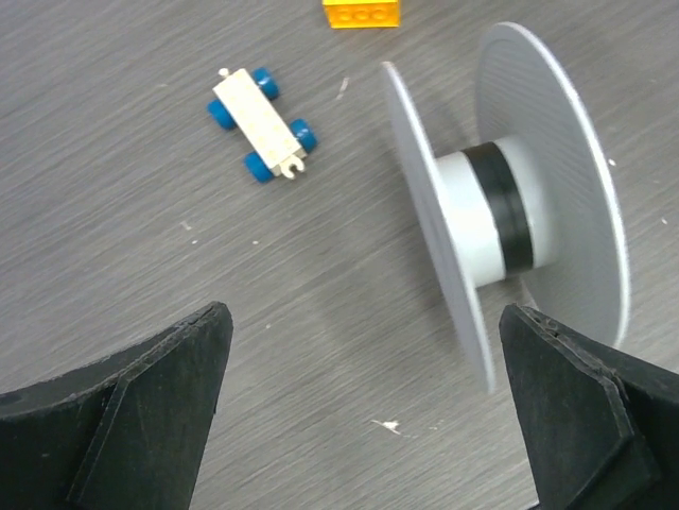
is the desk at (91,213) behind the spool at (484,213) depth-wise yes
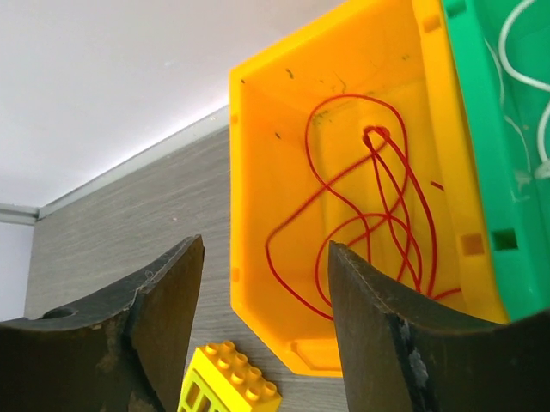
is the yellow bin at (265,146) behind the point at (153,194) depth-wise no
